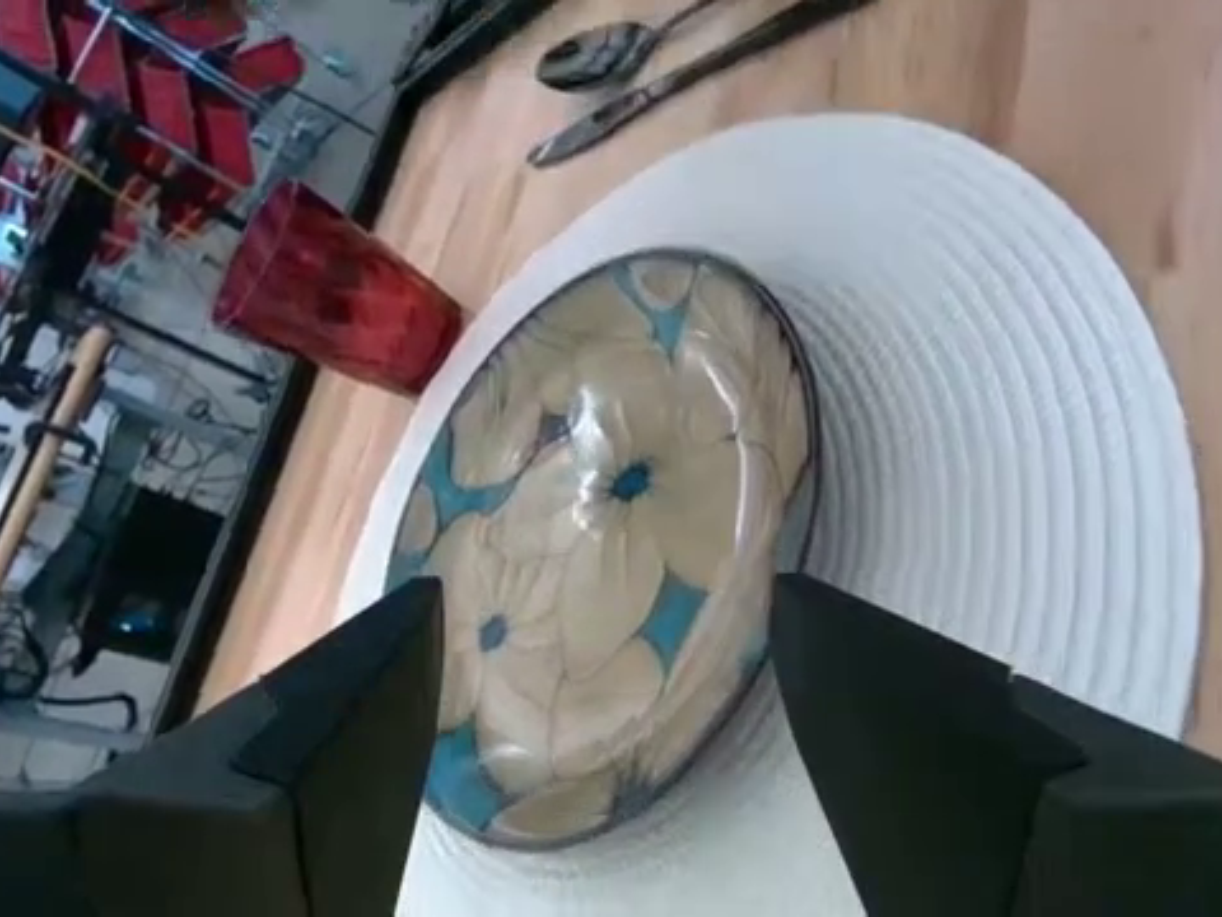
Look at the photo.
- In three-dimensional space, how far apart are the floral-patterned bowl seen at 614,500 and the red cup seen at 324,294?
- 209mm
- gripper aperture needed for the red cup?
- 74mm
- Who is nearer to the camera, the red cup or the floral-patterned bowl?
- The floral-patterned bowl
